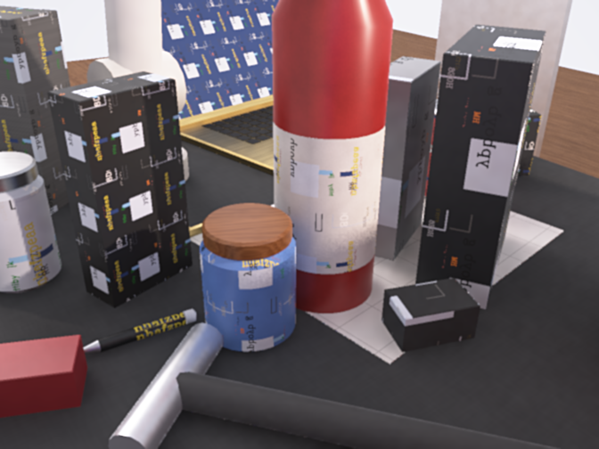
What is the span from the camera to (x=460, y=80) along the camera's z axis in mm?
425

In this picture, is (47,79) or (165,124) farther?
(47,79)

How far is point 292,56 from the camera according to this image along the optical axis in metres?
0.404

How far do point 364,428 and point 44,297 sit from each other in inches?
12.17

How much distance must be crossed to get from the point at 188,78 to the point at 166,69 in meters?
0.240

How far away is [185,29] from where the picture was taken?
91.5 centimetres

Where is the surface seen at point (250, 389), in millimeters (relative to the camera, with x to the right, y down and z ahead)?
(-31, 107, 381)

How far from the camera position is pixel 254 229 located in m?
0.422

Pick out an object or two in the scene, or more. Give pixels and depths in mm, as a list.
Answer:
- jar [249,275]: 412 mm
- box [13,83]: 586 mm
- pen [141,331]: 461 mm

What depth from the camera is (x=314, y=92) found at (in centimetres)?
40.7

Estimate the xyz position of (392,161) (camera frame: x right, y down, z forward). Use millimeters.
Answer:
(84, -57, 524)

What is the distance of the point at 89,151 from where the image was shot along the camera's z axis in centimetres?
43.6

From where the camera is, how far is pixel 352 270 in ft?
1.574

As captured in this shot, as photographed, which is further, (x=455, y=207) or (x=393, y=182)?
(x=393, y=182)

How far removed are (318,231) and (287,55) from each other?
0.134 metres

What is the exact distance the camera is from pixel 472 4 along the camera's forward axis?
268.4 cm

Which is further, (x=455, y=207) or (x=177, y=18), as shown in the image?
(x=177, y=18)

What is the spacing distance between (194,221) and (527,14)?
2.321m
